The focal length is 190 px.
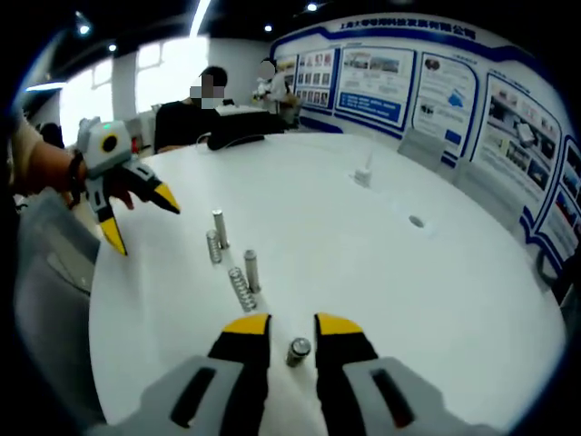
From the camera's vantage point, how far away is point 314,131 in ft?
9.974

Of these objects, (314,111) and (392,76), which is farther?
(314,111)

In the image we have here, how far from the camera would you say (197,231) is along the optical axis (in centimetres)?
26.9

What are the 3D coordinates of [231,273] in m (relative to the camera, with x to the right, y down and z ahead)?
(-0.072, 0.058, 0.211)

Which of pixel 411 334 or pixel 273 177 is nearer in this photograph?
pixel 411 334

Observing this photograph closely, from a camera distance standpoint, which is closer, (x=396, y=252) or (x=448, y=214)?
(x=396, y=252)

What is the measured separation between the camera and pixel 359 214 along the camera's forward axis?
34.4cm

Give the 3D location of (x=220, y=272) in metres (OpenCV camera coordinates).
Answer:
(-0.090, 0.058, 0.217)

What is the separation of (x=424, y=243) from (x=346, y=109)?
2.664 metres

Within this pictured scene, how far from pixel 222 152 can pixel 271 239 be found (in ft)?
1.433

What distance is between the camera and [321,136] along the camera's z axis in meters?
0.852

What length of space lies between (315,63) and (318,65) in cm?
10.1

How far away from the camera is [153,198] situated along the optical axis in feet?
0.647

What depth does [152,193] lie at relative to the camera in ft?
0.636

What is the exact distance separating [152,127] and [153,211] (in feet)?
3.660

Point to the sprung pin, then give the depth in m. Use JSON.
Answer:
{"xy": [300, 350], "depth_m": 0.108}

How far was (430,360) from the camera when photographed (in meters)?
0.134

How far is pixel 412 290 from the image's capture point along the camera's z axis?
0.215 m
